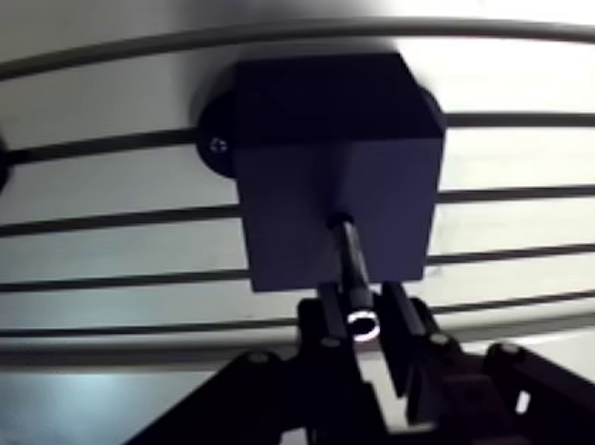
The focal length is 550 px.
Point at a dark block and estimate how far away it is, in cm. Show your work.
Pixel: (340, 128)
Edges: (236, 178), (440, 162)
Apparent size = √((440 - 236)² + (178 - 162)²) = 205 px
Physical size ≈ 7.3 cm
Distance = focal length × physical size / apparent size = 550 × 7.3 / 205 = 19.6 cm
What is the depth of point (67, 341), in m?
0.382
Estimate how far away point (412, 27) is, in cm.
22.4
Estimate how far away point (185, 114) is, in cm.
25.2
